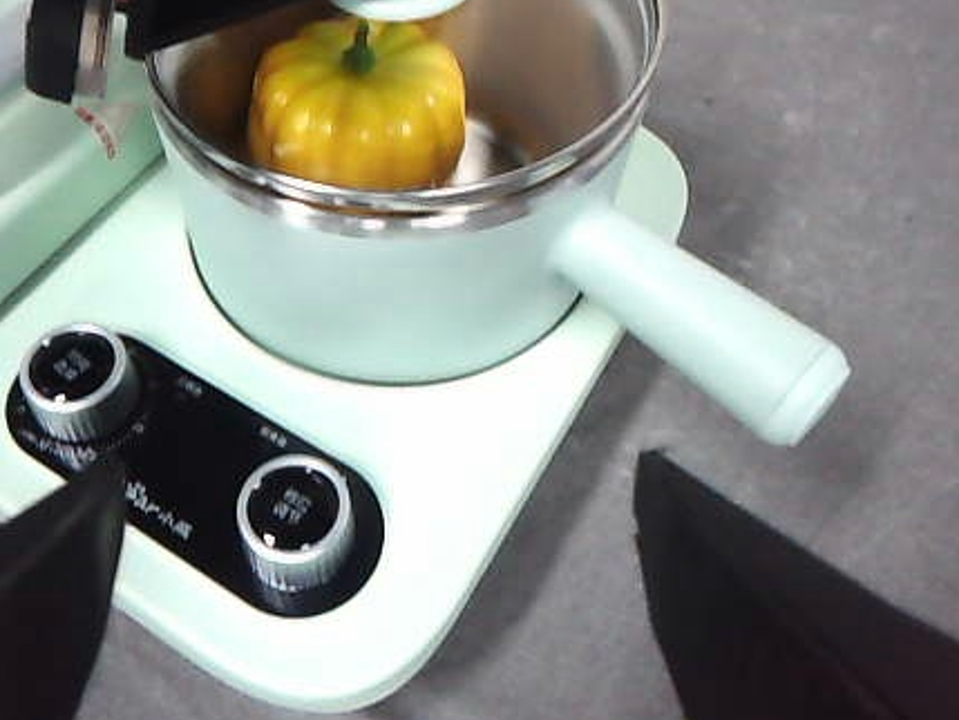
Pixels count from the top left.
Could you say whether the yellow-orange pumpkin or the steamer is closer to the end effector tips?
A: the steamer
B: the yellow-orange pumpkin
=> A
